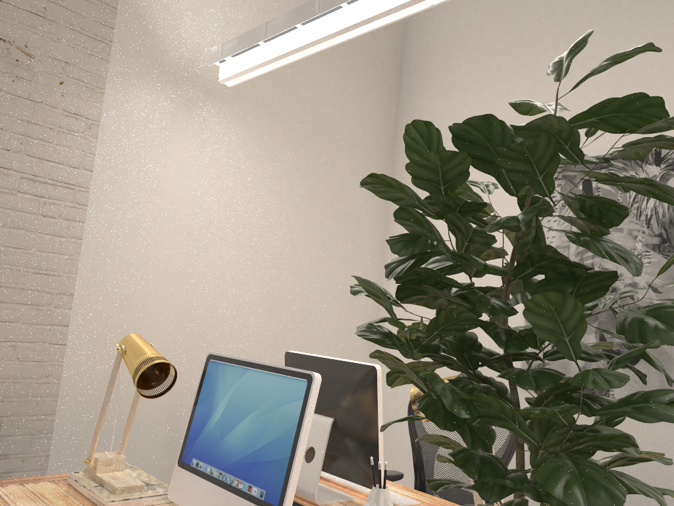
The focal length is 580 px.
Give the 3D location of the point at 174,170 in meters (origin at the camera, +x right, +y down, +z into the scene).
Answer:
(-0.80, -0.45, 2.88)

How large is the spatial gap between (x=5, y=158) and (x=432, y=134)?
7.09 ft

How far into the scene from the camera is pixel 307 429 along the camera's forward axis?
136cm

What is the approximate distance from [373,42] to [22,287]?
265 cm

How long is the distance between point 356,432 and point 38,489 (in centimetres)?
101

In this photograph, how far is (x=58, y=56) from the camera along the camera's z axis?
250 centimetres

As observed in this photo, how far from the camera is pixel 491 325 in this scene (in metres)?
0.74

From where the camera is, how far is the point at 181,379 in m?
2.90

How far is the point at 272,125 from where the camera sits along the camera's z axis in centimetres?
330

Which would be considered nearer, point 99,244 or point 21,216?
point 21,216

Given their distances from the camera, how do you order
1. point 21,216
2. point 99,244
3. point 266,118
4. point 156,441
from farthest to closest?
1. point 266,118
2. point 156,441
3. point 99,244
4. point 21,216

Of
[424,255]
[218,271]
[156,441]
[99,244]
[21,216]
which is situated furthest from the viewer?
[218,271]

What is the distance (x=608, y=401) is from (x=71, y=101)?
2.49 m

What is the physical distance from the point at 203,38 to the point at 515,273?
266 cm

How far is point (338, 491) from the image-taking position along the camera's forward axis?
2111 mm

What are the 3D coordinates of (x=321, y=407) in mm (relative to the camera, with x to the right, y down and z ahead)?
(-55, 518, 2082)

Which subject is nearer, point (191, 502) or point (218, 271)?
point (191, 502)

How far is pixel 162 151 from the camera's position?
2.83m

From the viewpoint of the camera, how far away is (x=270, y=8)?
329 centimetres

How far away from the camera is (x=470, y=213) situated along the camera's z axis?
0.76 metres

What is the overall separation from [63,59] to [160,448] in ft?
5.98

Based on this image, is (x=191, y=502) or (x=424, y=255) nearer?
(x=424, y=255)

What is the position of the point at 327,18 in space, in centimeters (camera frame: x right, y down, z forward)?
(-4, -90, 217)
